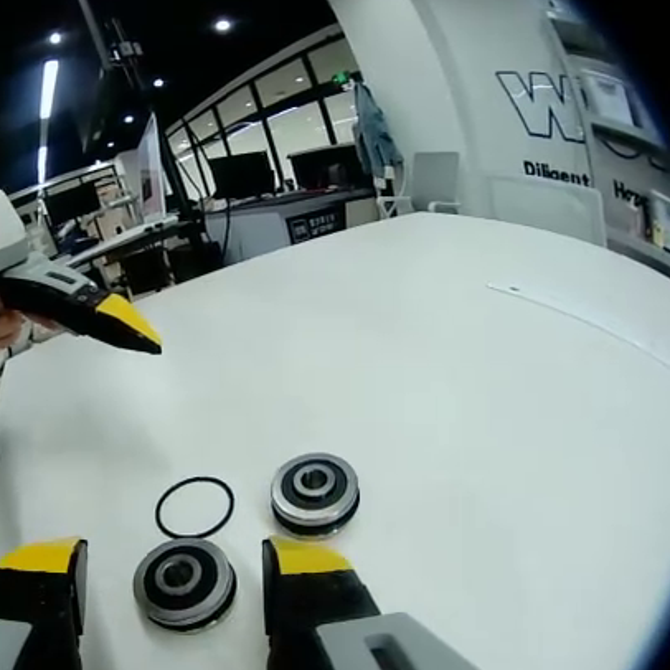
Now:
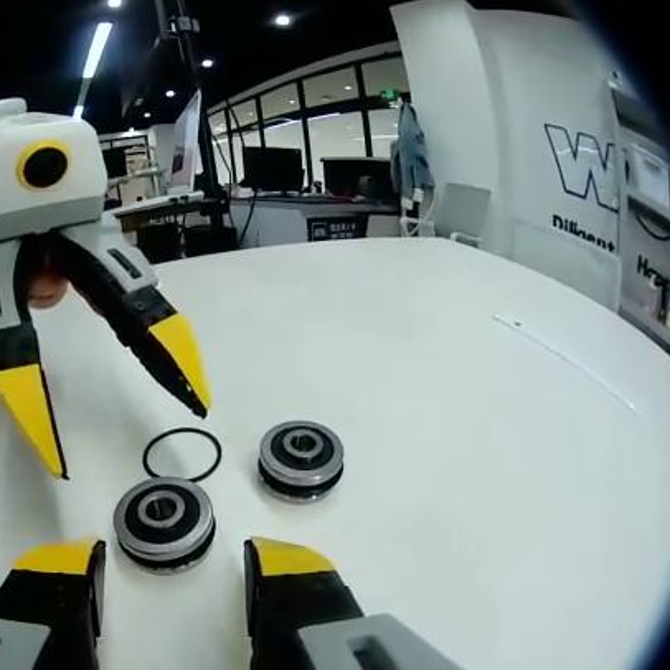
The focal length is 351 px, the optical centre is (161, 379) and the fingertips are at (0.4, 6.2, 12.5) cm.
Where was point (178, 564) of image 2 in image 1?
[201, 625]
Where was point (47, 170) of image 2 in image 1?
out of view
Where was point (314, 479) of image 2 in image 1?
[330, 516]
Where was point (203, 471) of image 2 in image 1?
[218, 521]
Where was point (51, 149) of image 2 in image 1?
out of view
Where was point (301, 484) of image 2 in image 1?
[318, 523]
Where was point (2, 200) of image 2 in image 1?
out of view
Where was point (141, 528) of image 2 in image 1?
[161, 596]
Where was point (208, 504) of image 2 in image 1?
[225, 560]
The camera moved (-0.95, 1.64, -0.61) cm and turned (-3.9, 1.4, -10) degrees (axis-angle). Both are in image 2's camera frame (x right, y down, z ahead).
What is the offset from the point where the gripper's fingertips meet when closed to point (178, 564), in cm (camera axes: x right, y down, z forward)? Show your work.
Same point in image 1: (201, 625)
Lens distortion: too large to triangulate
Estimated depth ≈ 12.8 cm
Right of the camera ≈ 0.7 cm
Down from the camera ≈ 7.5 cm
Offset = (right, down, depth) - fingertips = (0.7, 7.5, 12.8) - (0.4, 6.2, 12.5) = (0.3, 1.3, 0.3) cm
Between the fingers? maybe
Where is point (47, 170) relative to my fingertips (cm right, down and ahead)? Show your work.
Same point in image 1: out of view, so can't triangulate
Estimated depth ≈ 14.3 cm
Right of the camera ≈ -5.6 cm
Down from the camera ≈ -10.2 cm
Offset = (right, down, depth) - fingertips = (-5.6, -10.2, 14.3) - (0.4, 6.2, 12.5) = (-6.0, -16.4, 1.8) cm
Between the fingers? no
